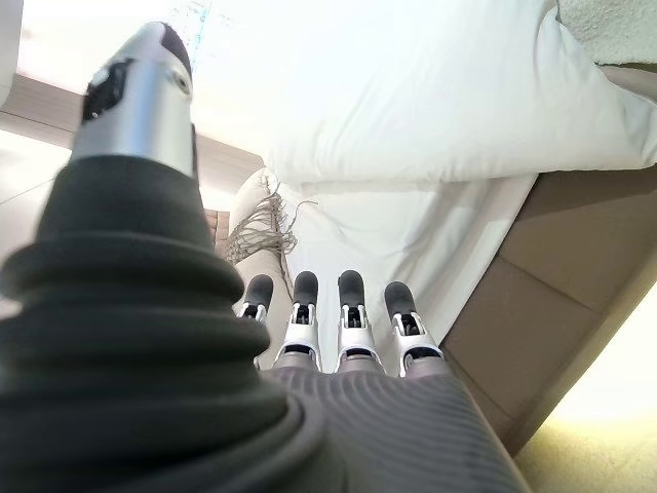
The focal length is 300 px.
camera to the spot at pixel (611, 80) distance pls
34.5 cm
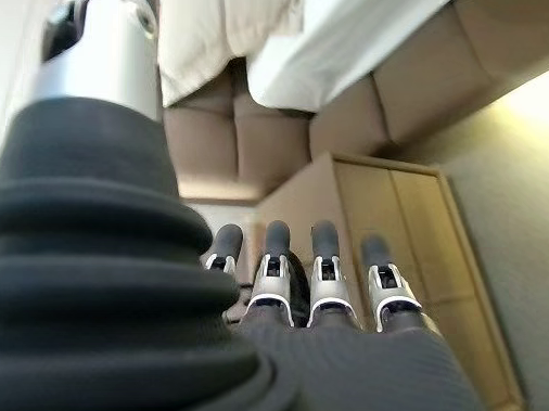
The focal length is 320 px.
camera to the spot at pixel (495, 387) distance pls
56.1 cm
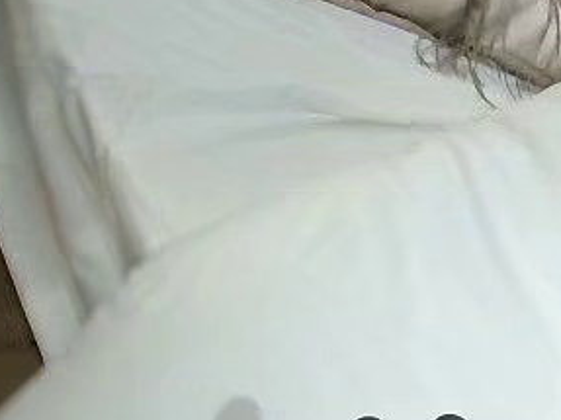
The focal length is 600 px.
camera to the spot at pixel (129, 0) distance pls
61.2 cm
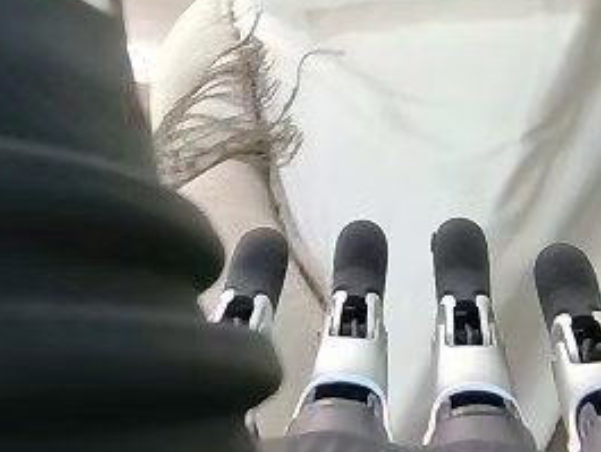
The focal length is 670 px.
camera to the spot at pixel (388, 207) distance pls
76.3 cm
